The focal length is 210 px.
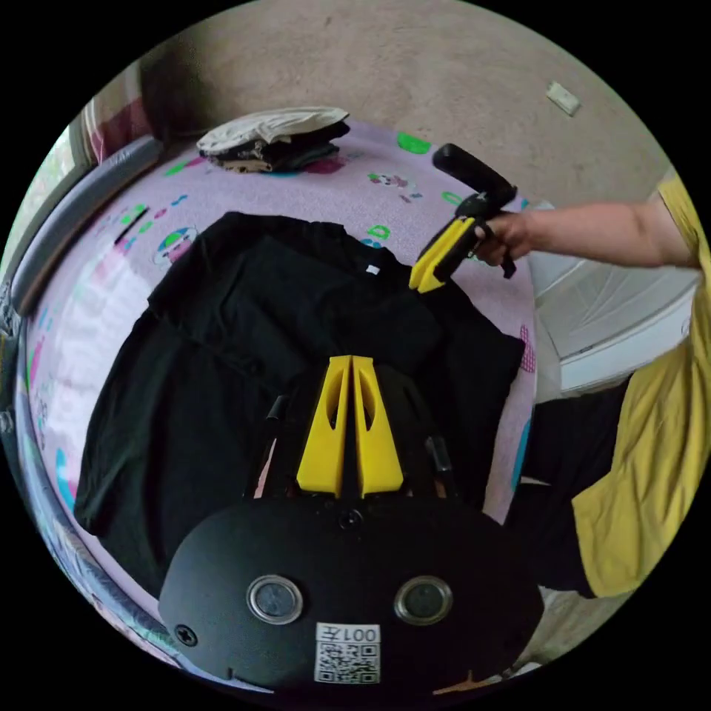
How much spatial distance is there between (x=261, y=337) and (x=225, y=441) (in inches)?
5.20

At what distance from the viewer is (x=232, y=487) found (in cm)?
18.8

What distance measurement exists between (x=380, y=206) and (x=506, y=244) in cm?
30.7

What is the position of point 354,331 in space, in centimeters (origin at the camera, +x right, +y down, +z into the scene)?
(-0.6, -3.8, 25.3)

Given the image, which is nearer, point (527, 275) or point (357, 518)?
point (357, 518)

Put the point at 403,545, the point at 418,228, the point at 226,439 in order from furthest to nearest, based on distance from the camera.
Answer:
the point at 418,228, the point at 226,439, the point at 403,545

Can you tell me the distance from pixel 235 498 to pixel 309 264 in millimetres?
323

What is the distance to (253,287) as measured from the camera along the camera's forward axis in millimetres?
262

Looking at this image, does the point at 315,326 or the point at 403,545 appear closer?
the point at 403,545

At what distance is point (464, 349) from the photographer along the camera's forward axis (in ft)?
0.920

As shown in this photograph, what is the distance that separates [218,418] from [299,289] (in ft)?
0.639

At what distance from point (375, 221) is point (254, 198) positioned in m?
0.275

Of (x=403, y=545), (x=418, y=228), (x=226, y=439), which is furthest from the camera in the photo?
(x=418, y=228)

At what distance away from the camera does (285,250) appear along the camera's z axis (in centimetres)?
28.7

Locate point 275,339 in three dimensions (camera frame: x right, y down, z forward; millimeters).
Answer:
(-100, -27, 237)

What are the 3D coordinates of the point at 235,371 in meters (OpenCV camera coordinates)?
(-0.152, 0.011, 0.230)

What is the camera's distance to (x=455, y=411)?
24.6 centimetres

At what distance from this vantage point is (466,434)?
237mm

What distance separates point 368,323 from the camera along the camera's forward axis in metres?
0.260

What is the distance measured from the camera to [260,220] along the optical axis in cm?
30.1

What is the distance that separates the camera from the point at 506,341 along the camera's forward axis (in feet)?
0.935

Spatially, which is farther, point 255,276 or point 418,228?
point 418,228

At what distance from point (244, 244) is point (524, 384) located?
0.538m
